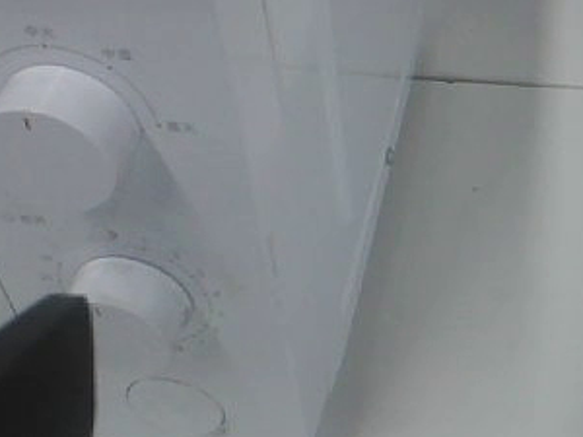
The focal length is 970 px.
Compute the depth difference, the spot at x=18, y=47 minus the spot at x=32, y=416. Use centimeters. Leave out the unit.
14.6

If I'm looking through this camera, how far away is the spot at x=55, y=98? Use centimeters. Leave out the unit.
24.8

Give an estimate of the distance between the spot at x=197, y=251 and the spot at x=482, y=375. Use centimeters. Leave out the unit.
16.2

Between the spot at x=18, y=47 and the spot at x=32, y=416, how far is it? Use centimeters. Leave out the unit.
16.5

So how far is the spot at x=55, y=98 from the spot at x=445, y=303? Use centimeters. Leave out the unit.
23.2

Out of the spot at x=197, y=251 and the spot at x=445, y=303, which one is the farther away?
spot at x=445, y=303

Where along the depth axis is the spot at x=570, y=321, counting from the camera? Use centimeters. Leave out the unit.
41.4

